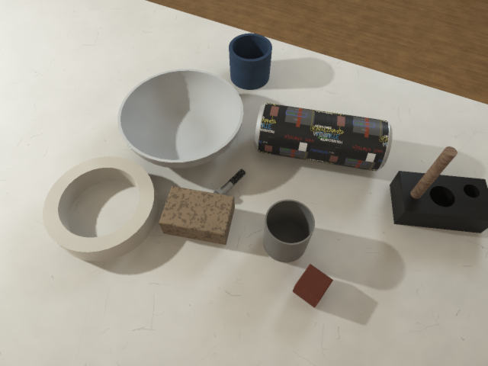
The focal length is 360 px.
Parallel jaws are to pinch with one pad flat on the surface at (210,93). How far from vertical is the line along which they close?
Roughly 53°
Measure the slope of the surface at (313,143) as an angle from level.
Roughly 58°
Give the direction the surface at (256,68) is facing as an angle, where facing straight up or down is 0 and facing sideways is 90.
Roughly 89°
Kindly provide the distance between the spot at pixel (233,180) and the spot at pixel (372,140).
Roughly 14 cm
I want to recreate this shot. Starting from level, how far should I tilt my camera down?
Roughly 58°
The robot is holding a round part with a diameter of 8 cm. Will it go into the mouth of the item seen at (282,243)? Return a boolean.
False
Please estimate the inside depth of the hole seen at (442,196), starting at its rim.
Roughly 2 cm
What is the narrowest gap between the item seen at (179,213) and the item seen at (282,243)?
Roughly 3 cm
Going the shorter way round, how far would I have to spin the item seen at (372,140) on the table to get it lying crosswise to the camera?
Roughly 11°
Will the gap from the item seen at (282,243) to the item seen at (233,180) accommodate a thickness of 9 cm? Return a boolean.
False
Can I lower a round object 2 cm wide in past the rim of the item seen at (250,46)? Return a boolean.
True
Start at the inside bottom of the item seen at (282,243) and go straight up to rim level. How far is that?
Roughly 4 cm
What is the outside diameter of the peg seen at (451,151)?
Roughly 1 cm
